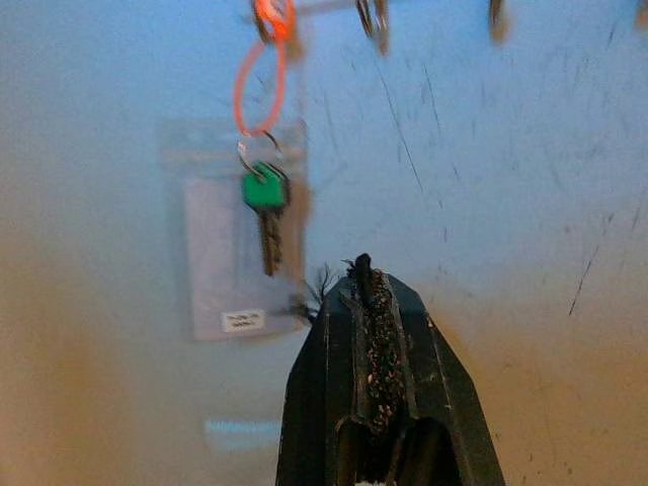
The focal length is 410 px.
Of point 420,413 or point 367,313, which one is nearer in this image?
point 420,413

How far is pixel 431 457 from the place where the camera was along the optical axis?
0.229 feet

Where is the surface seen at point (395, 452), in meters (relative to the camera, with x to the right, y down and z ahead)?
(0.012, 0.036, 0.070)

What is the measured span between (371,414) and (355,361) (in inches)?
0.43

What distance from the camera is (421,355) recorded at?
3.09 inches

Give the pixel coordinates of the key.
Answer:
(265, 191)

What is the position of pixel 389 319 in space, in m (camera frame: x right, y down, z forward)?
(0.014, 0.017, 0.087)

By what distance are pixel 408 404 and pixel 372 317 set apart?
0.022 metres

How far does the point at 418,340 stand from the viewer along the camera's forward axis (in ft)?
0.269

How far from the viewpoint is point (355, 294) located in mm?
96

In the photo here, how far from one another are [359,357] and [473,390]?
0.83 inches

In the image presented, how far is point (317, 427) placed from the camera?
0.223 ft

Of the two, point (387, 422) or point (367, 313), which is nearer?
point (387, 422)

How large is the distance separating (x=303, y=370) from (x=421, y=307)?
0.099 ft

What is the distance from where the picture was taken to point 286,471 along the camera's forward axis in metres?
0.064

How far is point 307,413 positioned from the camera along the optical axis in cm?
7.1

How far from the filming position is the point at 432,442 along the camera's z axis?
6.9 centimetres
